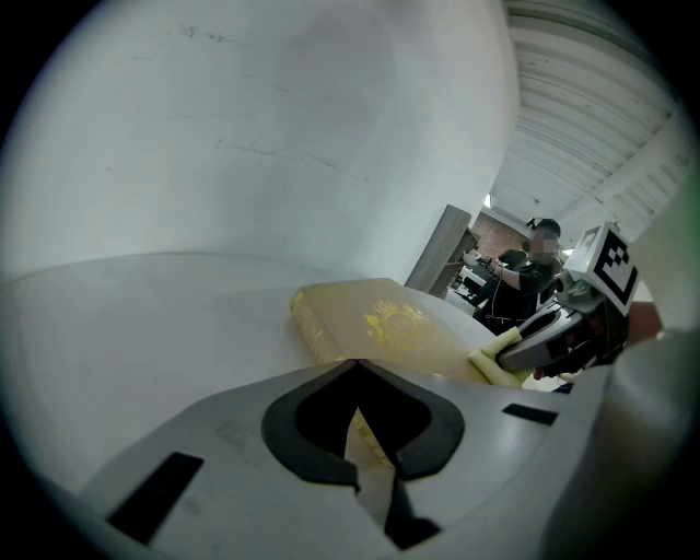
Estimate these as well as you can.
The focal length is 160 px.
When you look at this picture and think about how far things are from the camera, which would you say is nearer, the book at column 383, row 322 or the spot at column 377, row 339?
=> The spot at column 377, row 339.
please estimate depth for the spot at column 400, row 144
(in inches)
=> 13.2 inches.
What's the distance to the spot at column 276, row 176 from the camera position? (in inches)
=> 9.0 inches.
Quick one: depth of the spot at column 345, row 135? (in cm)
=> 25.0 centimetres.
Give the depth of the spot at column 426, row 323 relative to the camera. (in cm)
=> 18.3 centimetres.
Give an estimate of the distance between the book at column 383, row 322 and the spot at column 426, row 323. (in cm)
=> 6.1 centimetres.
